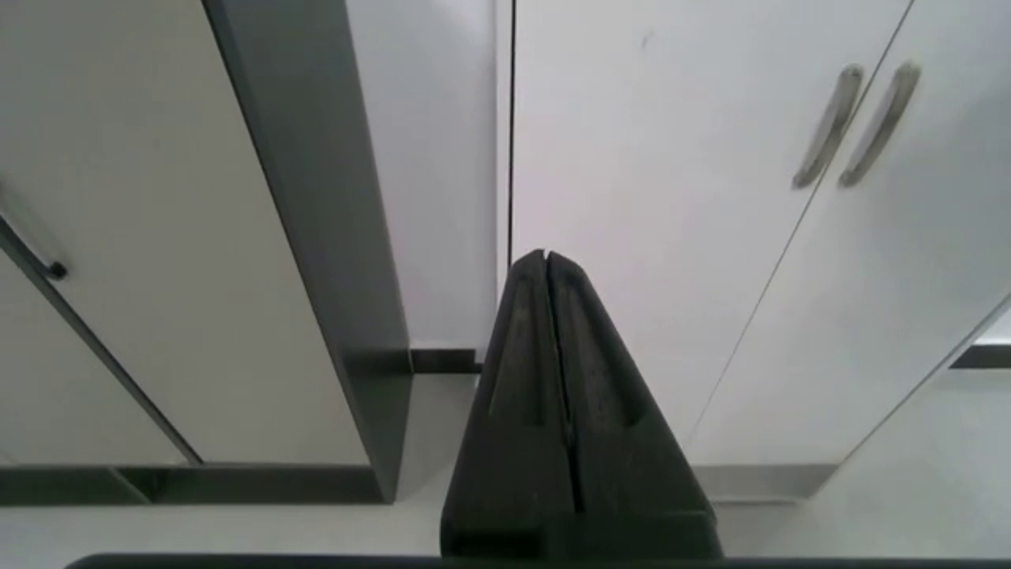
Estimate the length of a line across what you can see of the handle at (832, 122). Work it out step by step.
True span ≈ 7.5 cm
Edge pixels: (805, 186), (858, 66)
Span in the image = √((858 − 805)² + (186 − 66)²) = 131 px
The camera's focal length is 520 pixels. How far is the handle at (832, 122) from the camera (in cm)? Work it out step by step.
Depth = focal length × true span ÷ span in the image = 520 × 7.5 ÷ 131 = 29.8 cm
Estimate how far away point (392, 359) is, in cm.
67.5
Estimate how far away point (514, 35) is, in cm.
28.2
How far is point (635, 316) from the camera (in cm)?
43.2
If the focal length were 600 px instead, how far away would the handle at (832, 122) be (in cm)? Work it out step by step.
Depth = focal length × true span ÷ span in the image = 600 × 7.5 ÷ 131 = 34.4 cm
